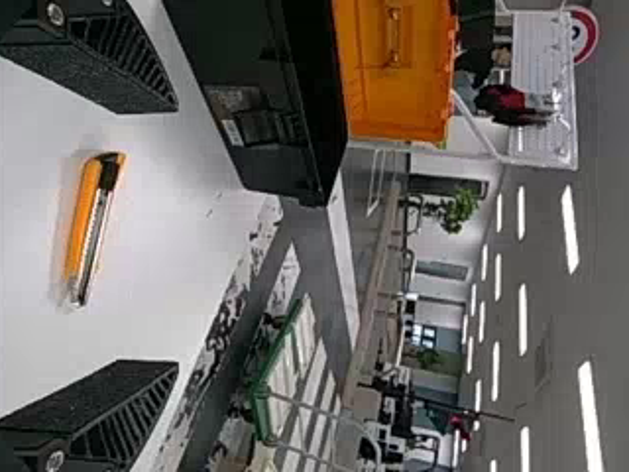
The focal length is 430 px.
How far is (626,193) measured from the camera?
12.911 ft

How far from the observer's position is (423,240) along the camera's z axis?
36.816 feet

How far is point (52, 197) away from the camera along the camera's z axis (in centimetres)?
38.1

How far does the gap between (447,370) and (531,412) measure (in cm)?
592.7

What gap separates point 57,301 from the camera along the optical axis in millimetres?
402

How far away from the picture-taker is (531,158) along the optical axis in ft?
4.04

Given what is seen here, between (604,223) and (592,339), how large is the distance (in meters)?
1.23

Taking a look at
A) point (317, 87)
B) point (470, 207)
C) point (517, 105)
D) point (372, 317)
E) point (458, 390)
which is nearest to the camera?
point (317, 87)

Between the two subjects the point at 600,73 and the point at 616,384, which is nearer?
the point at 616,384

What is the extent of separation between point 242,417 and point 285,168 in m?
2.60

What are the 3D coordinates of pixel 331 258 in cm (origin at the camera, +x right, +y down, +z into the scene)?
(18.9, 25.0, 473.4)

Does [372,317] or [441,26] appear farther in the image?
[372,317]

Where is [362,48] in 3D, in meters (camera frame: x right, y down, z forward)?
(0.080, -0.309, 0.696)

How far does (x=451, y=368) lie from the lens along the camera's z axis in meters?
11.76

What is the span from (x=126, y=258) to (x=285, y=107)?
0.26m

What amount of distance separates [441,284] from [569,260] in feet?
21.83

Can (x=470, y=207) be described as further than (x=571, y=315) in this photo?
Yes

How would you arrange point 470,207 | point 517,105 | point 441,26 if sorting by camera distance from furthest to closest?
point 470,207
point 517,105
point 441,26

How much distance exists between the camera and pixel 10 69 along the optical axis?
332 mm

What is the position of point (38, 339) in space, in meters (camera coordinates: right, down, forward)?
(-0.243, 0.091, 0.385)

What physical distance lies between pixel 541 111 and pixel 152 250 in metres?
1.20

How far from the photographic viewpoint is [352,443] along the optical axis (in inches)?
268.87

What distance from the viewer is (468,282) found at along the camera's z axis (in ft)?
37.33
